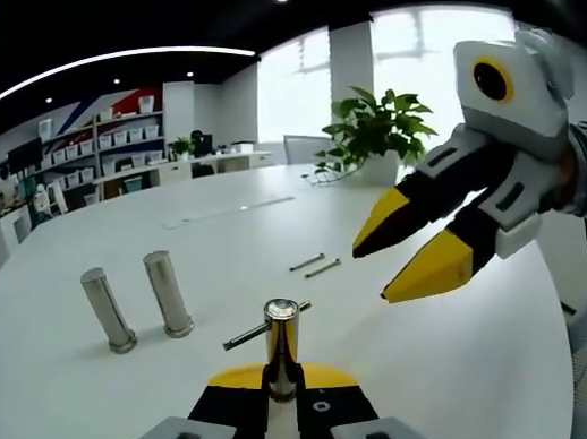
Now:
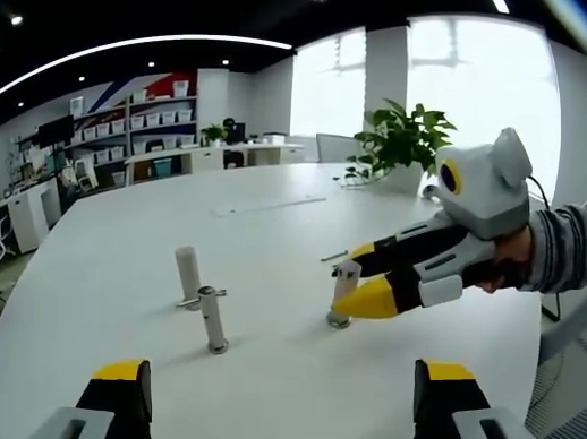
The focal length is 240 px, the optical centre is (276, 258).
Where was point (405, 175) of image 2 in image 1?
[379, 167]
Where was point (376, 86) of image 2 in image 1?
[342, 85]
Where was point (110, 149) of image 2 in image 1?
[80, 171]
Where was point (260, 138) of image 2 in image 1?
[228, 148]
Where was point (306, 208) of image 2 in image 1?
[272, 209]
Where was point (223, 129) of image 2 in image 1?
[191, 142]
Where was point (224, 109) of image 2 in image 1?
[191, 122]
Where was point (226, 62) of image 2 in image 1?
[190, 74]
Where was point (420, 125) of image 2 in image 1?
[392, 112]
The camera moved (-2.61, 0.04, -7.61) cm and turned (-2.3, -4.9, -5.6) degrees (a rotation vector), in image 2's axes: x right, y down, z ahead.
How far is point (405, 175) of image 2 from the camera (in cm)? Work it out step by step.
Same point in image 1: (379, 167)
Lens distortion: too large to triangulate
Depth ~ 76.5 cm
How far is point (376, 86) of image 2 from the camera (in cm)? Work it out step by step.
Same point in image 1: (342, 85)
Lens distortion: too large to triangulate
Depth ~ 221.5 cm
